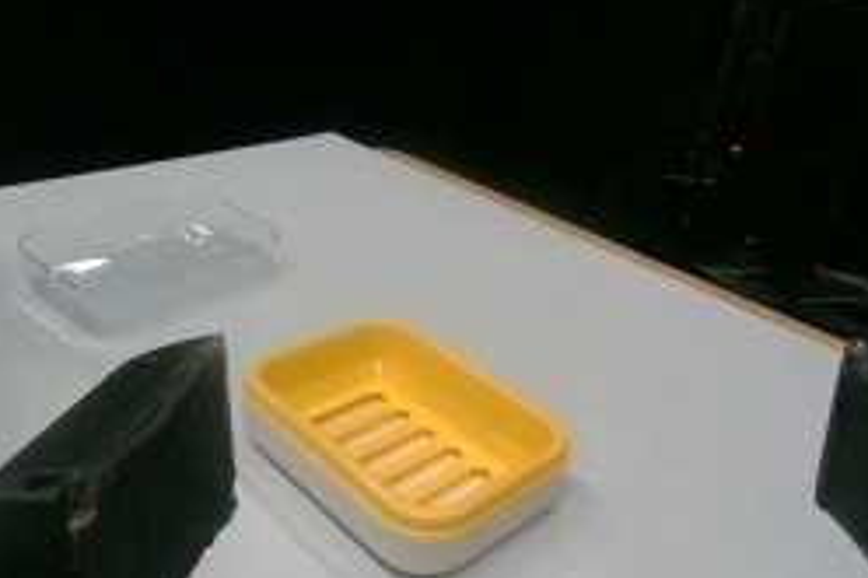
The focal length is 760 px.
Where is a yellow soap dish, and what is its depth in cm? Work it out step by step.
Location: (421, 453)
Edges: (264, 357), (521, 522)
Size in pixels = √((521 − 264)² + (522 − 357)²) = 305 px
Physical size ≈ 13.4 cm
Distance from the camera = focal length × physical size ÷ size in pixels = 760 × 13.4 ÷ 305 = 33.4 cm
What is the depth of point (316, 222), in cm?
56.5
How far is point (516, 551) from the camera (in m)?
0.306
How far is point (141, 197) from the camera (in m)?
0.567
